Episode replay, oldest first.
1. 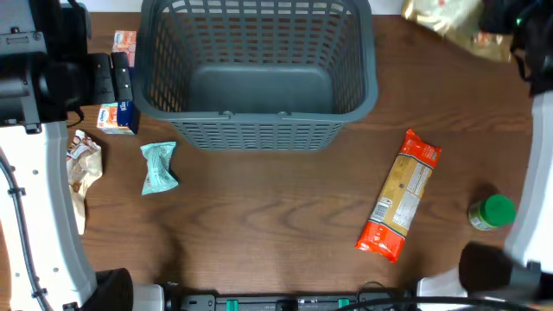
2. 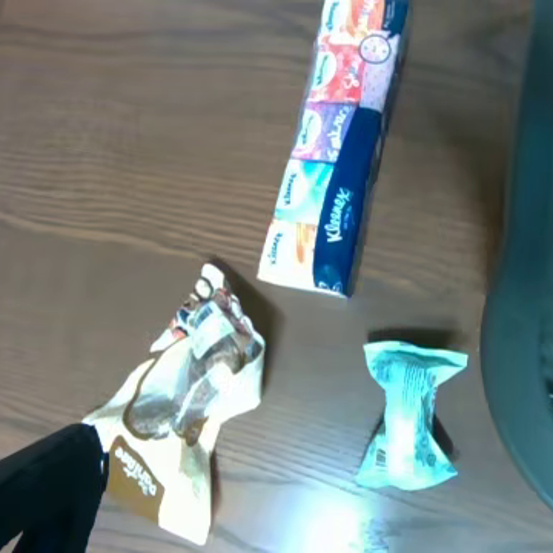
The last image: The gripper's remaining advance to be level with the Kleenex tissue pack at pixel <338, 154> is 34.8 centimetres.
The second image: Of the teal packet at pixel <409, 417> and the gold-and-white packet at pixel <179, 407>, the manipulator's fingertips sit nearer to the teal packet.
